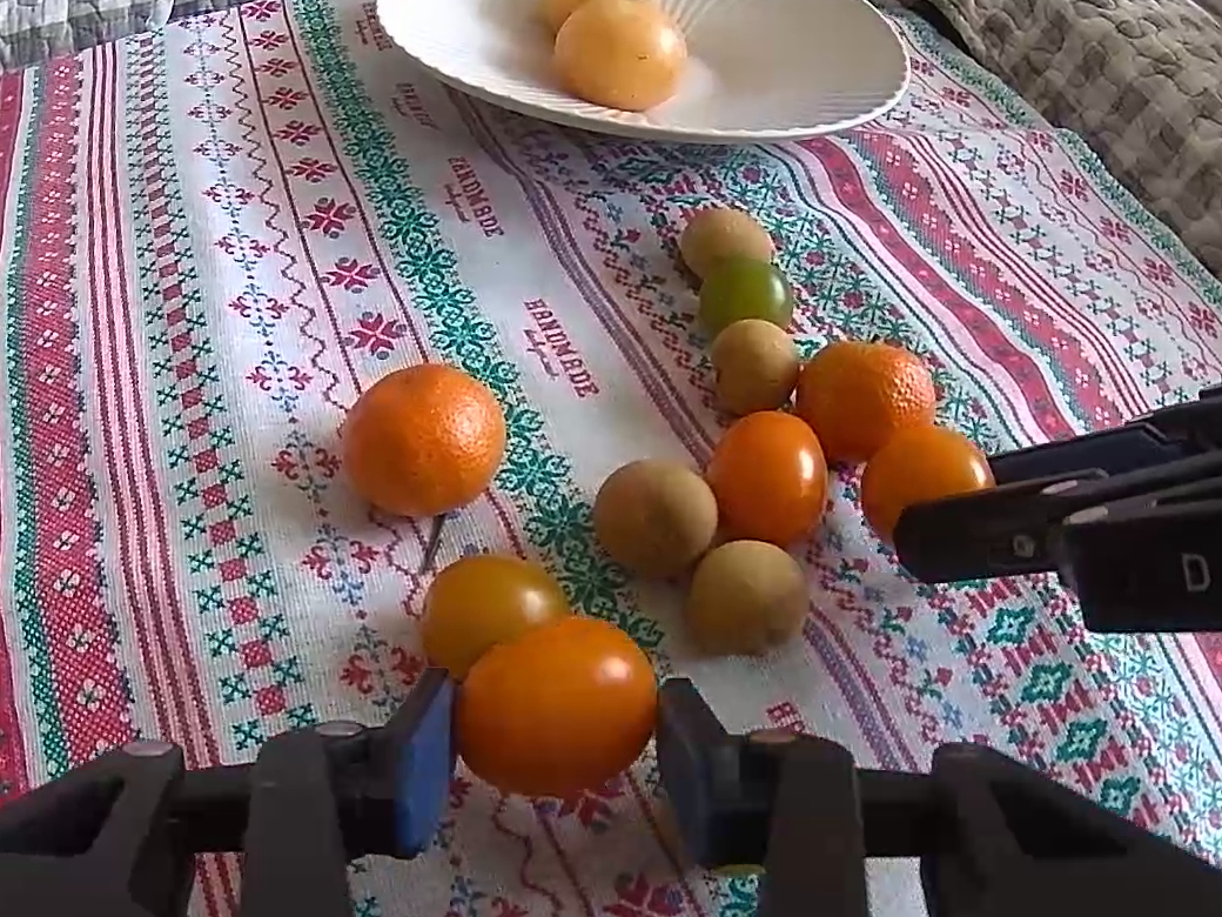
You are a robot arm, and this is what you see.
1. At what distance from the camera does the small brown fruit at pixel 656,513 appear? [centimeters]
20 cm
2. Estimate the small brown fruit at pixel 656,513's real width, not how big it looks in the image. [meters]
0.03 m
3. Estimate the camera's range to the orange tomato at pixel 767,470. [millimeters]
201 mm
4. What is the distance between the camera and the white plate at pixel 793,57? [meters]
0.33 m
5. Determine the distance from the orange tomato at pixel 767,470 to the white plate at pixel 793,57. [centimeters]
23 cm
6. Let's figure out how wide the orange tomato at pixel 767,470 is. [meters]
0.03 m
